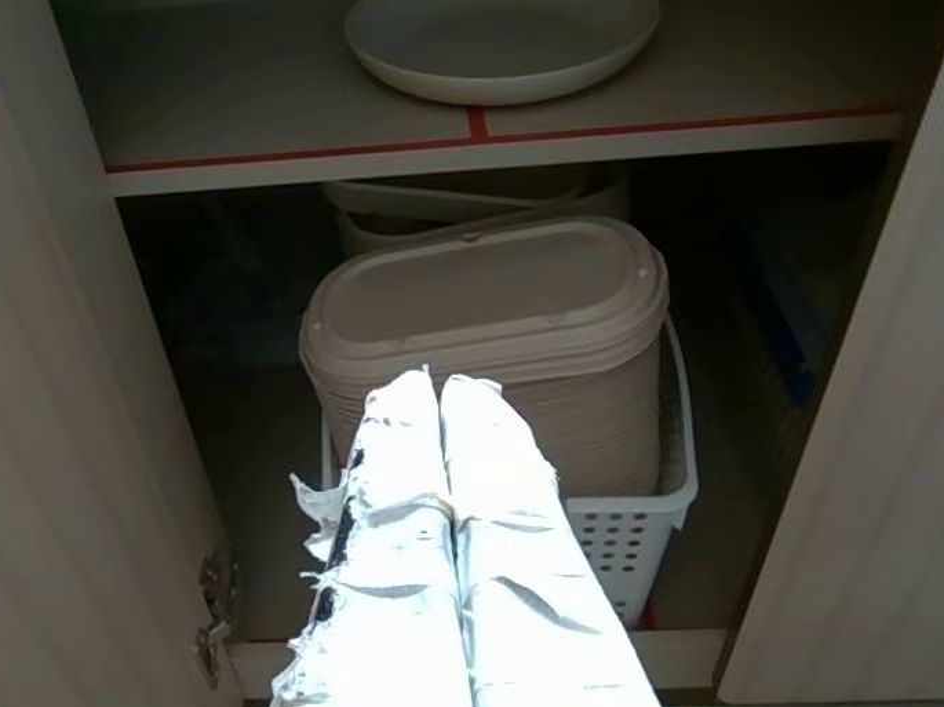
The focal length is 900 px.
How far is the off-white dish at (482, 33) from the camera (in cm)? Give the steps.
True span ≈ 19.8 cm
Edges: (347, 42), (657, 22)
Apparent span = sqrt((657 - 347)^2 + (42 - 22)^2) = 311 px
Depth = focal length * true span / apparent span = 900 * 19.8 / 311 = 57.3 cm
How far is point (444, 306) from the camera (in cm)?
58.2
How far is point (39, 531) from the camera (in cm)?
43.0
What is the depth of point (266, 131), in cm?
55.2
